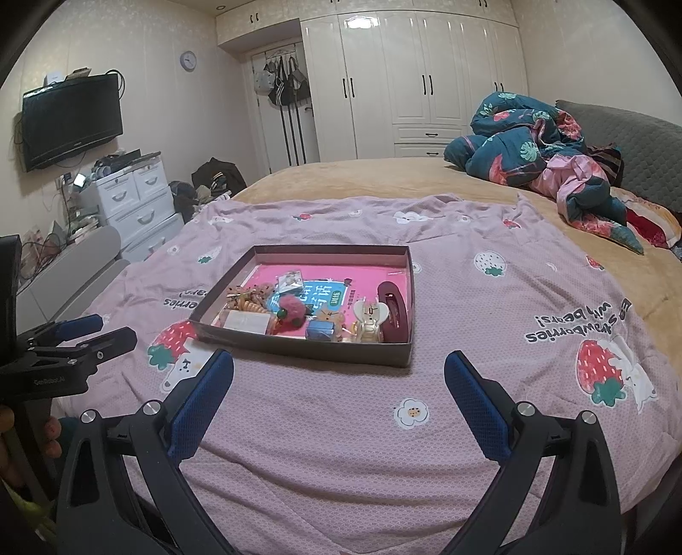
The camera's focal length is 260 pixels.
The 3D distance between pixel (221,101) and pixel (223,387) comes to 126.8 in.
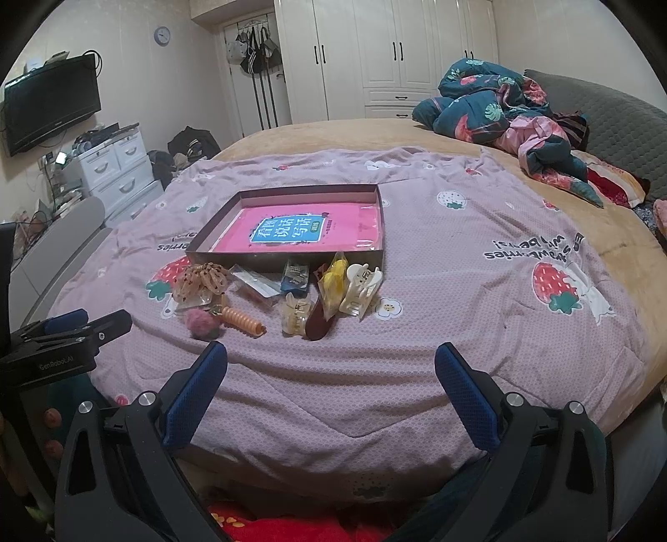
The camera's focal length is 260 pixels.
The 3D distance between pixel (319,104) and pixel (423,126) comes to 59.5 in.
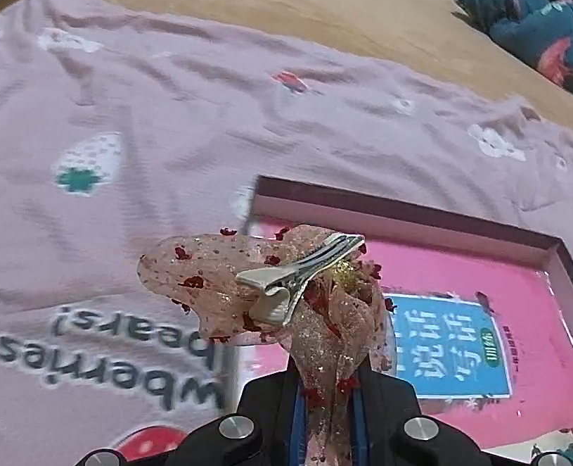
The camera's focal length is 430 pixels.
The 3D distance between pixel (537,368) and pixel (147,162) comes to 14.2 in.
